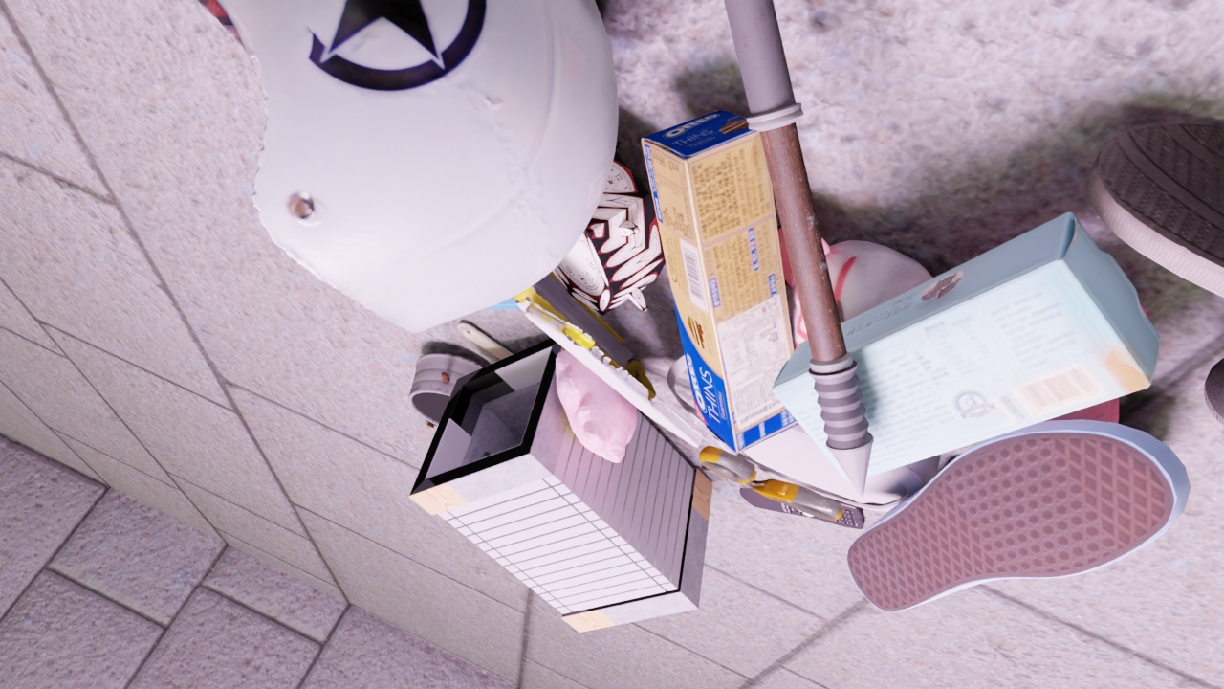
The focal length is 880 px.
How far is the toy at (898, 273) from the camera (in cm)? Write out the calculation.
Edges: (790, 303), (1120, 399)
Real span: about 20.9 cm
Span in the image = sqrt((1120 - 790)^2 + (399 - 303)^2) = 344 px
Distance from the camera = focal length * real span / span in the image = 880 * 20.9 / 344 = 53.5 cm
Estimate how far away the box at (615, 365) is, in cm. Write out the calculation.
Edges: (527, 287), (702, 448)
Real span: about 17.9 cm
Span in the image = sqrt((702 - 527)^2 + (448 - 287)^2) = 238 px
Distance from the camera = focal length * real span / span in the image = 880 * 17.9 / 238 = 66.2 cm
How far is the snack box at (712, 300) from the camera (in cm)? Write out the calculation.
Edges: (696, 117), (761, 441)
Real span: about 20.3 cm
Span in the image = sqrt((761 - 696)^2 + (441 - 117)^2) = 330 px
Distance from the camera = focal length * real span / span in the image = 880 * 20.3 / 330 = 54.1 cm
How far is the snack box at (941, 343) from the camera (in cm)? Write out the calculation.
Edges: (814, 443), (1136, 289)
Real span: about 18.5 cm
Span in the image = sqrt((1136 - 814)^2 + (443 - 289)^2) = 357 px
Distance from the camera = focal length * real span / span in the image = 880 * 18.5 / 357 = 45.6 cm
